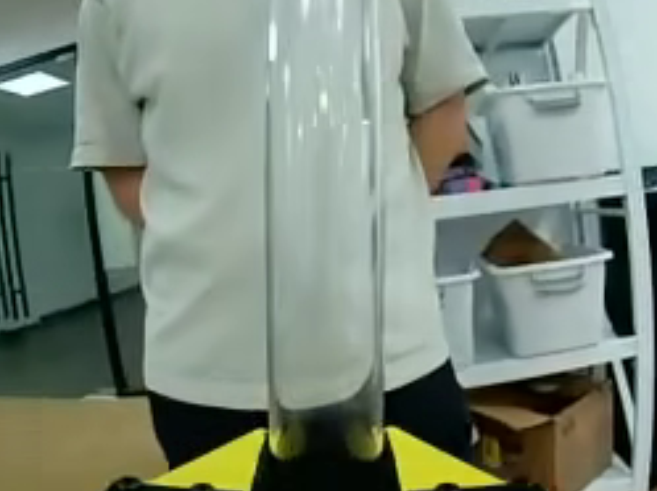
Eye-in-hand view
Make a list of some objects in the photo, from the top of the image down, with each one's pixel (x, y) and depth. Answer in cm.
1. white plastic bin: [563, 130]; 122.5 cm
2. white storage shelf: [610, 186]; 124.7 cm
3. white plastic bin: [455, 291]; 128.8 cm
4. white plastic bin: [547, 307]; 125.7 cm
5. white storage shelf: [492, 365]; 128.2 cm

